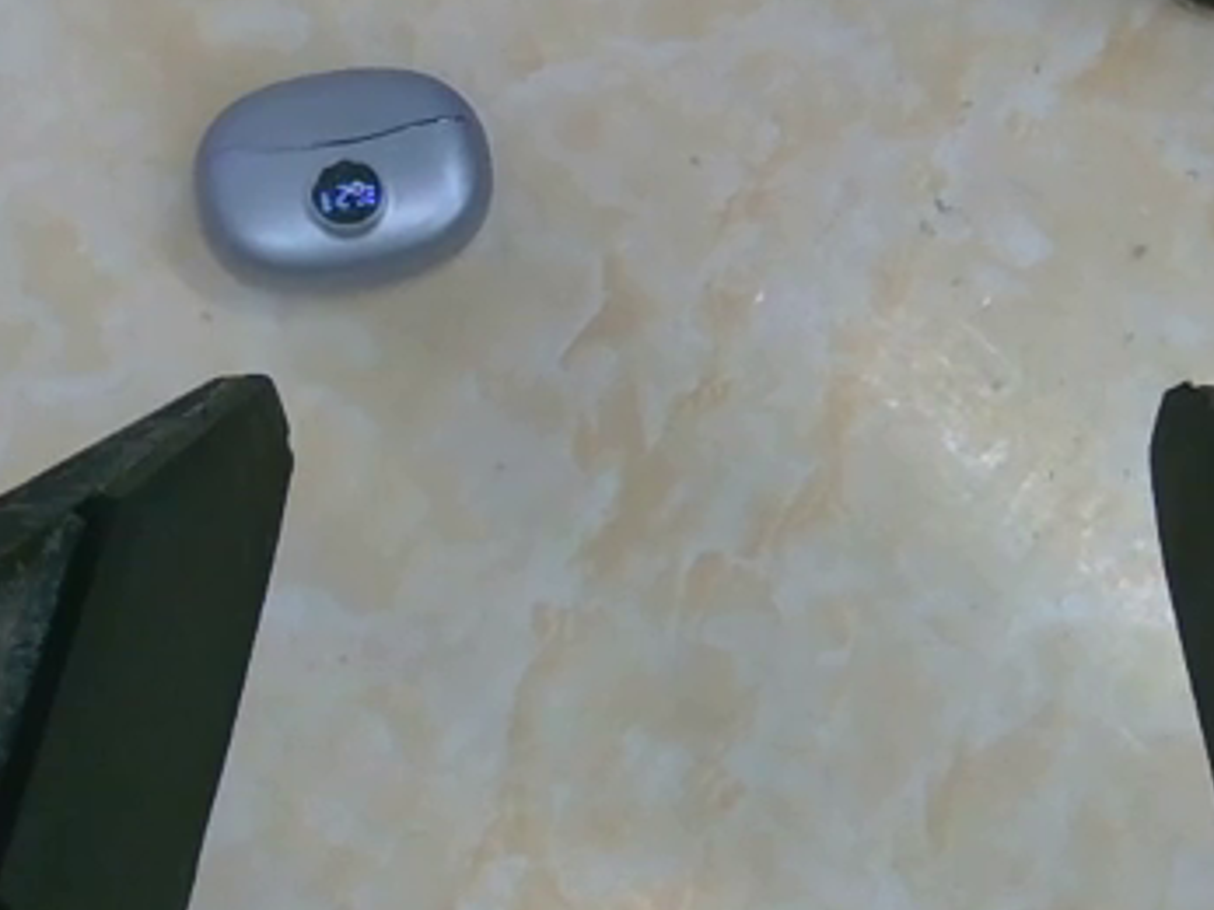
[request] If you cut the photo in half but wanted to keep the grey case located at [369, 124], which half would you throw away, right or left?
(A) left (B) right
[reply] (B)
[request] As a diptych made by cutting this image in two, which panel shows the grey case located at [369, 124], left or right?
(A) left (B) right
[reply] (A)
